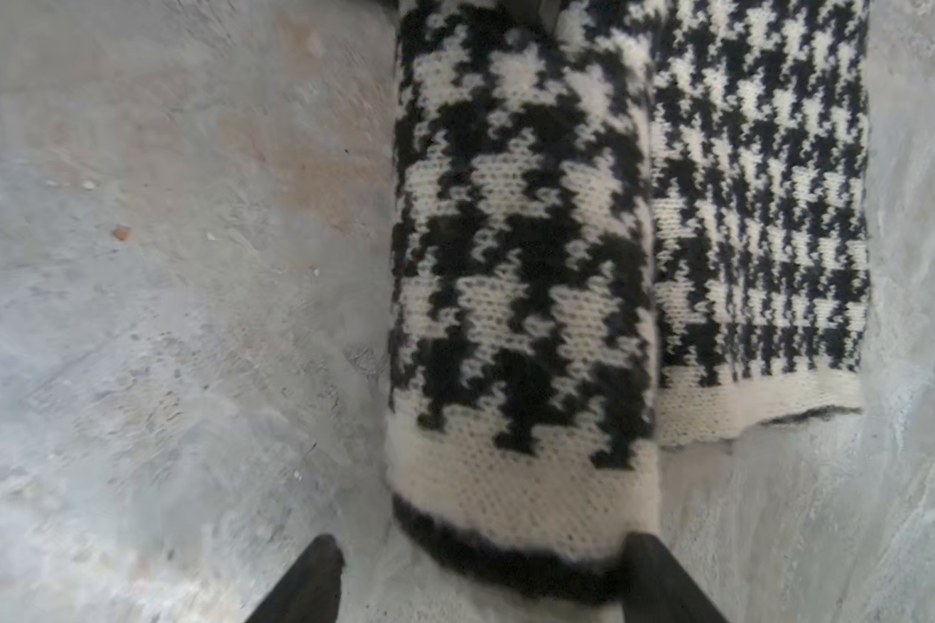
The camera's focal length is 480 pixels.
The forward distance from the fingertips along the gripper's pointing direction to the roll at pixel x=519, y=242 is 3.0 cm.
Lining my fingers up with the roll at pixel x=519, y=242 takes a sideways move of 0.7 cm to the right.
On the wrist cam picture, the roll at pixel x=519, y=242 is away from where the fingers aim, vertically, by 4.9 cm up.
